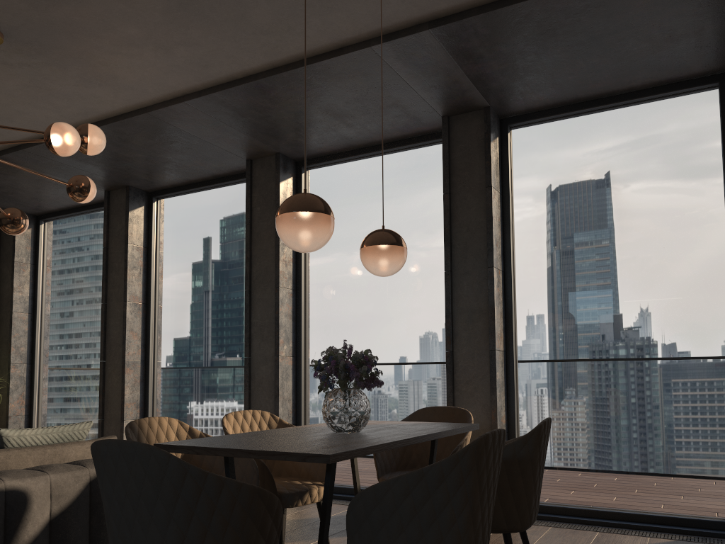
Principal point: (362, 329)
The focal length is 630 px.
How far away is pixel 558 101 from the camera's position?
4.56 m

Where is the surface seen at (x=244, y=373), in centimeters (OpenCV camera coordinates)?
(-105, 39, 556)

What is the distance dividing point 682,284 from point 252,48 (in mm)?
3193

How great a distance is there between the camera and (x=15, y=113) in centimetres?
481

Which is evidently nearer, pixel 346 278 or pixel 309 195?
pixel 309 195

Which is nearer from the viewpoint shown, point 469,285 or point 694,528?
point 694,528

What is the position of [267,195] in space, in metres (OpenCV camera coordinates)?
(-0.85, -1.20, 5.61)

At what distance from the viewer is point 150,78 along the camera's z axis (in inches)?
168

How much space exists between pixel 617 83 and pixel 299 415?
3.60 metres

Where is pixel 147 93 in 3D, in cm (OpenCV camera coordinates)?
(-154, -169, 448)

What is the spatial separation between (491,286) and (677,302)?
1.23 metres

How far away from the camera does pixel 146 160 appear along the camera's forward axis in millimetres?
5719

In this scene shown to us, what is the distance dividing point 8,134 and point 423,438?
4646 mm

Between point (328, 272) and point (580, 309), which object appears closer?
point (580, 309)

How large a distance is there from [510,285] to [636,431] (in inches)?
53.2

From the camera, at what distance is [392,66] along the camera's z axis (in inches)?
158

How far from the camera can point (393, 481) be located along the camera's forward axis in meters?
1.92

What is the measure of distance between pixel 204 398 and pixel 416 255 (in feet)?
8.50

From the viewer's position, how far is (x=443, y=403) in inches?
195

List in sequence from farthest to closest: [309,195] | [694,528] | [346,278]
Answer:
1. [346,278]
2. [694,528]
3. [309,195]

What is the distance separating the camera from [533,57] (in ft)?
12.9

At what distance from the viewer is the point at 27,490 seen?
277cm

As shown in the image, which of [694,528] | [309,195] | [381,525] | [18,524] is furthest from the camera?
[694,528]
